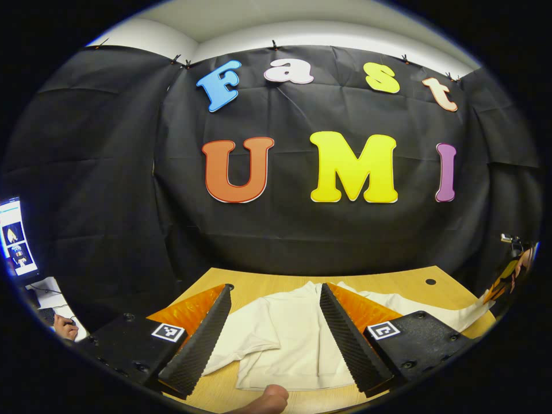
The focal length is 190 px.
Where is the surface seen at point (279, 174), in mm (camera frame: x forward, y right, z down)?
(640, 11, -131)

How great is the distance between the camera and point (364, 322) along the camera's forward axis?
0.248 feet

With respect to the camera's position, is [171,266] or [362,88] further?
[171,266]

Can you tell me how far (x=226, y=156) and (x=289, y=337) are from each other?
69.9 centimetres

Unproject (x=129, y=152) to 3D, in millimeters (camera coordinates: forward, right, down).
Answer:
(568, -627, -271)

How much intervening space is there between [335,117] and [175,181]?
27.23 inches

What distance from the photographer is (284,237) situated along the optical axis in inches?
25.91

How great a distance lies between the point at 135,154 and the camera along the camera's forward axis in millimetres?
599

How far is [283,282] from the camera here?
624mm

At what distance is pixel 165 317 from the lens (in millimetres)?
75

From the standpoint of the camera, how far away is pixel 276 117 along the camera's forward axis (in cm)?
62.8

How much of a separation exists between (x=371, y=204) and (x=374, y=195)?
0.122 ft

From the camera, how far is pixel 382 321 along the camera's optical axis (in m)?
0.072

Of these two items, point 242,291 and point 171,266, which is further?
point 171,266

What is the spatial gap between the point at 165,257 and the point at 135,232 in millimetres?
210

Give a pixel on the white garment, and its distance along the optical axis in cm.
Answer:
[290,339], 32.2 cm

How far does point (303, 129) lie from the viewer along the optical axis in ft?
1.989
